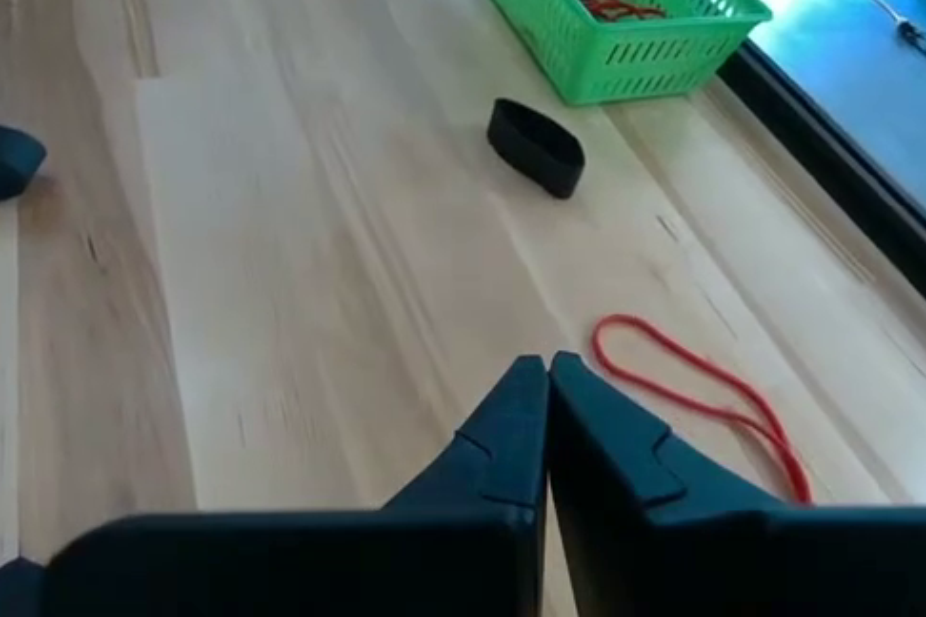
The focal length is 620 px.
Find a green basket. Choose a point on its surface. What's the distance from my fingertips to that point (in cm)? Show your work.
Where the fingertips would meet: pixel (553, 380), depth ≈ 10.9 cm
Green basket: pixel (637, 58), depth ≈ 30.5 cm
Ahead = object depth - fingertip depth = 30.5 - 10.9 = 19.6 cm
Right of the fingertips ≈ 6.0 cm
Down from the fingertips ≈ -12.6 cm
Distance = √(ahead² + right² + down²) = √(19.6² + 6.0² + (-12.6)²) = 24.1 cm
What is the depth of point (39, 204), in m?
0.230
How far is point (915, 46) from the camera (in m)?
2.441
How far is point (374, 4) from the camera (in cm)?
35.4
